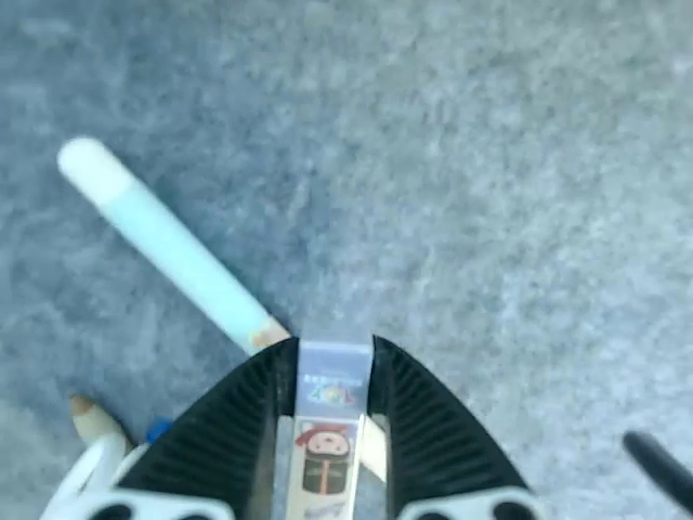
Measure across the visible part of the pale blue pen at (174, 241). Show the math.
True size ≈ 1.3 cm
Edge pixels: (153, 263), (188, 228)
Apparent size = √((188 - 153)² + (263 - 228)²) = 49 px
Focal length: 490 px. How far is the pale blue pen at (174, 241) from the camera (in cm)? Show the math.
Distance from the camera = focal length · true size / apparent size = 490 · 1.3 / 49 = 13.0 cm
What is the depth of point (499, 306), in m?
0.143
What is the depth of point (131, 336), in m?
0.150
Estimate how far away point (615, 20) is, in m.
0.108
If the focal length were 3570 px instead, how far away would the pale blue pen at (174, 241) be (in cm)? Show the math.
Distance from the camera = focal length · true size / apparent size = 3570 · 1.3 / 49 = 94.7 cm
